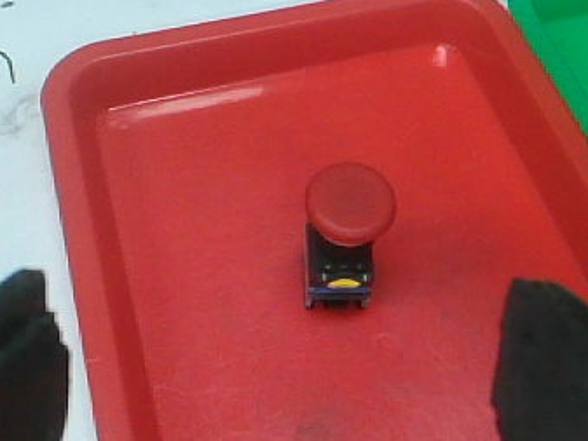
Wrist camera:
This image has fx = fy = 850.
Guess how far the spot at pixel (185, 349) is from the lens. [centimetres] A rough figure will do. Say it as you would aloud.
forty centimetres
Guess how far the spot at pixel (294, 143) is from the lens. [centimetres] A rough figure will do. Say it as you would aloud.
forty-six centimetres
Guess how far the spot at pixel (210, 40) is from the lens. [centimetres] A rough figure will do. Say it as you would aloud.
forty-six centimetres
